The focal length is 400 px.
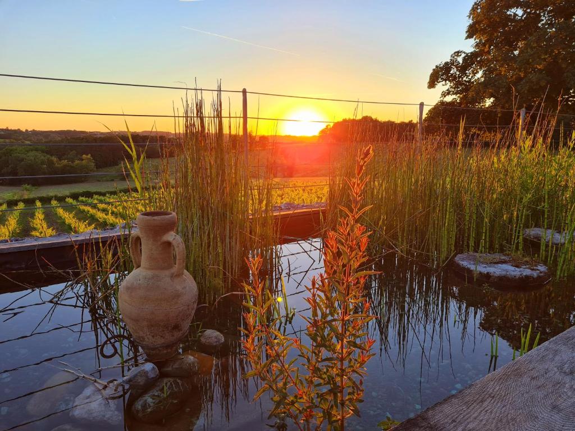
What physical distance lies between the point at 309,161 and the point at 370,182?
1.15 metres

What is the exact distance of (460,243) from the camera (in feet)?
10.5

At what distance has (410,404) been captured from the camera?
134 cm

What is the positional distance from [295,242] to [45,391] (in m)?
2.33

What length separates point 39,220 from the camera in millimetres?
4816

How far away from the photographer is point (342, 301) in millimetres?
835

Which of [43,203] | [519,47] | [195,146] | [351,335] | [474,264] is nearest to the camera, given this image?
[351,335]

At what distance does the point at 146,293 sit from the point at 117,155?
29.8 feet

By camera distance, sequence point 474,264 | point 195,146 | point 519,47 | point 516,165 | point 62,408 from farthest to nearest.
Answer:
point 519,47, point 516,165, point 474,264, point 195,146, point 62,408

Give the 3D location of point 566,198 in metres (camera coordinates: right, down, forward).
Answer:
(2.00, -0.12, 2.83)

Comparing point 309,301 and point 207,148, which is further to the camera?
point 207,148

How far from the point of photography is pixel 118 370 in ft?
5.06

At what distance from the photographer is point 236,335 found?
182cm

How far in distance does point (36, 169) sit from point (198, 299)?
788cm

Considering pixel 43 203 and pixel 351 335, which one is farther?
pixel 43 203

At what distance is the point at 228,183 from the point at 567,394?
5.45 feet

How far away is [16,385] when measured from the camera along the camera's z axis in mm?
1436

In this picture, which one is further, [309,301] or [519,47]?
[519,47]

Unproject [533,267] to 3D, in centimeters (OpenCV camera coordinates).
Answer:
(153, 33, 247)

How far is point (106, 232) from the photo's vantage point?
2969 mm

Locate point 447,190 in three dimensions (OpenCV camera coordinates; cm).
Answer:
(114, -18, 282)

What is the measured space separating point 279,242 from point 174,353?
73.5 inches

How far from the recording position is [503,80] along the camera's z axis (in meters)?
10.7
